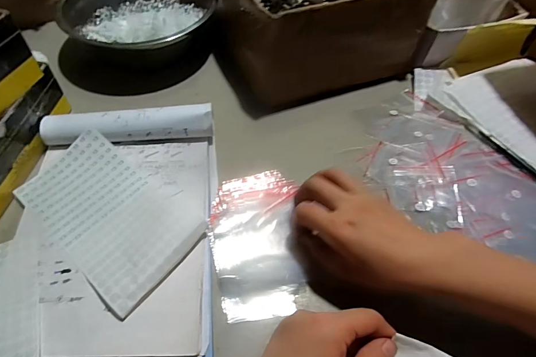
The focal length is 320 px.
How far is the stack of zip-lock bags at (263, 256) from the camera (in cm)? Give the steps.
Edges: (249, 175), (265, 318)
Real size ≈ 15.7 cm
Apparent size = √((265 - 249)² + (318 - 175)²) = 144 px
Depth = focal length · real size / apparent size = 320 · 15.7 / 144 = 34.9 cm
